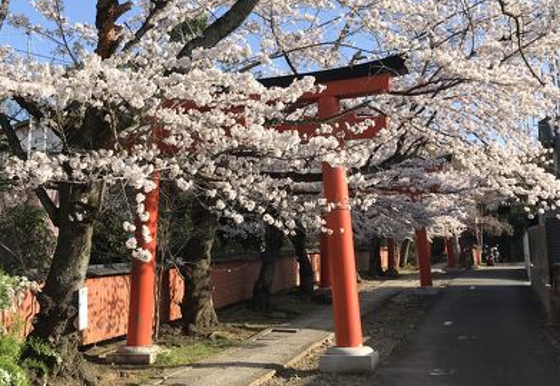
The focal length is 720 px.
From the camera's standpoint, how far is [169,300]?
1585cm

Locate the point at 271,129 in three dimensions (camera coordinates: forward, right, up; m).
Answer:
(9.84, -0.12, 0.88)

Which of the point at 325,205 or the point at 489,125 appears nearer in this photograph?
the point at 325,205

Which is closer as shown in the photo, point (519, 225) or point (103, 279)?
point (103, 279)

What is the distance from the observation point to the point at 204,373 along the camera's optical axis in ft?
34.2

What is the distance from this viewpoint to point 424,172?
59.7 ft

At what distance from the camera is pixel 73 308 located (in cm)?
908

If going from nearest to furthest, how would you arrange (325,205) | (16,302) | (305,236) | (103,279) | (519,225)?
(16,302) → (325,205) → (103,279) → (305,236) → (519,225)

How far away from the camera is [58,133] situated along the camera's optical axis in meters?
8.79

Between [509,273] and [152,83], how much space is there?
3472cm

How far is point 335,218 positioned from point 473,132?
4135 millimetres

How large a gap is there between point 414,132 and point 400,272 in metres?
34.9

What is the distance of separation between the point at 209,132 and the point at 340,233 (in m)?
2.92

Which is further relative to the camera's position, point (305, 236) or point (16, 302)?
point (305, 236)

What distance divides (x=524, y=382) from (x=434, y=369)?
60.3 inches

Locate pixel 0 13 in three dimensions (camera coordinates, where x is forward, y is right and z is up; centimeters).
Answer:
(905, -356, 229)

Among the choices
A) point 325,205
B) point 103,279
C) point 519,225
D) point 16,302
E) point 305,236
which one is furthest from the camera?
point 519,225

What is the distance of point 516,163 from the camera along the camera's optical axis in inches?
530

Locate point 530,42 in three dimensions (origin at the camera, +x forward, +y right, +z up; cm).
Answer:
(1204, 421, 254)

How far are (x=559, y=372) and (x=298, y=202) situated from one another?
18.4ft

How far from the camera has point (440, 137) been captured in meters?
13.4

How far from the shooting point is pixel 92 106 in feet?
27.9

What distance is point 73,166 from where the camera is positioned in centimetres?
799
